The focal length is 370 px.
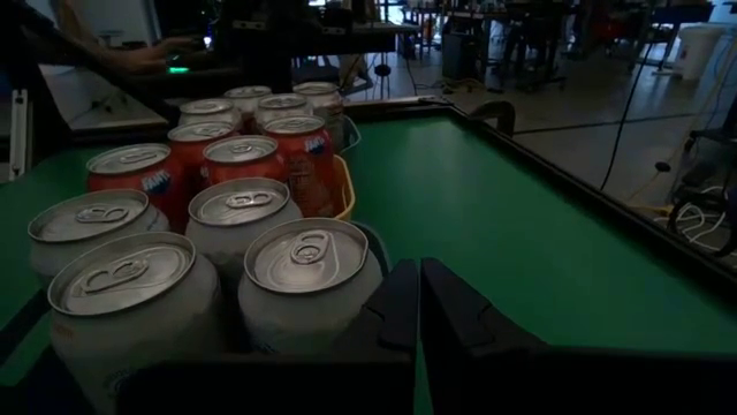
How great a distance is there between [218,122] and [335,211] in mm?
132

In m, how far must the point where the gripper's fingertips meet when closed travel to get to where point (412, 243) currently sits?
0.276

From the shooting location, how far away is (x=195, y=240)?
0.645 ft

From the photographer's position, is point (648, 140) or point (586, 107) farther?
point (586, 107)

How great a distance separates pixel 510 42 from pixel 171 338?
536.4 centimetres

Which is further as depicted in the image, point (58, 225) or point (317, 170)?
point (317, 170)

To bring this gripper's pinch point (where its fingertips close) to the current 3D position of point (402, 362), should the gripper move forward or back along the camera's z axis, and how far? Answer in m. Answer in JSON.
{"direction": "back", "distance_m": 0.075}

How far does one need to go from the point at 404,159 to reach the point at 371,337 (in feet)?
1.734

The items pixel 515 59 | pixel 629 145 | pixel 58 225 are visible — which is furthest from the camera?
pixel 515 59

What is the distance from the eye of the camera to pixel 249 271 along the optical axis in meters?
0.162

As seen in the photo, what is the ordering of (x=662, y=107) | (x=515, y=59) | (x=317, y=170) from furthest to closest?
(x=515, y=59) → (x=662, y=107) → (x=317, y=170)

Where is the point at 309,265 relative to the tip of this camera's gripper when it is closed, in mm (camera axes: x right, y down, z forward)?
(-38, 6, 57)

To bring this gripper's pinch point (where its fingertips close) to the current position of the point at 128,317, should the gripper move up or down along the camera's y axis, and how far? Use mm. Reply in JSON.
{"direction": "down", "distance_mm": 24}

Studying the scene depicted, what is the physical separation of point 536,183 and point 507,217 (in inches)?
4.12

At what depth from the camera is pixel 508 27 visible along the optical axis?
4.717 metres

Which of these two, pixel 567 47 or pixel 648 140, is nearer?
pixel 648 140

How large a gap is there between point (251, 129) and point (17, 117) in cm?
47.0

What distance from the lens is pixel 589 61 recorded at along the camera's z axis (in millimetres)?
5261

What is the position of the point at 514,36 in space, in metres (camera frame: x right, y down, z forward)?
(1.794, -2.180, 4.686)

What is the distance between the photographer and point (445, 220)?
42.0cm

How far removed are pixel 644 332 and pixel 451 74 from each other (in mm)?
4876

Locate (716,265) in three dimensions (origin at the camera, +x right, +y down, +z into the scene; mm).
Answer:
(301, 49, 323)

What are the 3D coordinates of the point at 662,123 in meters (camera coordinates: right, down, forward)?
(2.599, -0.765, 3.311)

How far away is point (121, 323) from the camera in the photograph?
5.65 inches

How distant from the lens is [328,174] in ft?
1.059

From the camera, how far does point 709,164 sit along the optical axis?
2528 millimetres

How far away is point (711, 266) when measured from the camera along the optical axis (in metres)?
0.323
